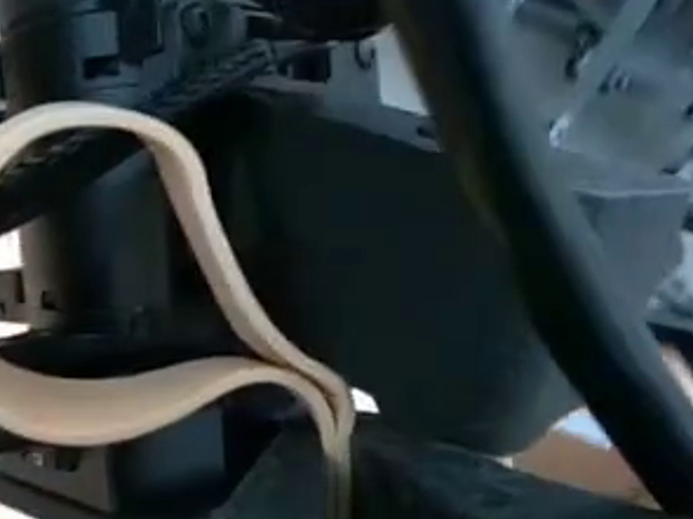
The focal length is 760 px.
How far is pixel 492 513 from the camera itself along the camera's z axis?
0.066 meters

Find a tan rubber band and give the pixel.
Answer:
[85,275]

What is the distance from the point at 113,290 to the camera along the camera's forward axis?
0.398ft

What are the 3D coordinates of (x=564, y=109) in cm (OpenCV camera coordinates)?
(84.2, -58.4, 317.0)

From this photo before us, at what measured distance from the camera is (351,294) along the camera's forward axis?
0.374 ft

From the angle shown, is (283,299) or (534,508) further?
(283,299)

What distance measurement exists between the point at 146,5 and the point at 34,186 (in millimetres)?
33

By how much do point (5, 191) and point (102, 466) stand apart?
0.046m

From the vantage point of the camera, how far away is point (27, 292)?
12.7 cm

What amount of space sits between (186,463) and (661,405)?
7.9 cm

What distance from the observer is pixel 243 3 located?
129 millimetres

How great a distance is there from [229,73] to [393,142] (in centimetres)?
3.3

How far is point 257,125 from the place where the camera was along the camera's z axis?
11.6 cm

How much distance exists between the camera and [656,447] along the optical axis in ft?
0.235

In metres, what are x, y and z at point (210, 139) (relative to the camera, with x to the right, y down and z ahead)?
(-0.022, -0.019, 0.122)

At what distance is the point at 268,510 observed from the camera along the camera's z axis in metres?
0.072

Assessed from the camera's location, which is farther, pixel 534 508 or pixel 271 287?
pixel 271 287
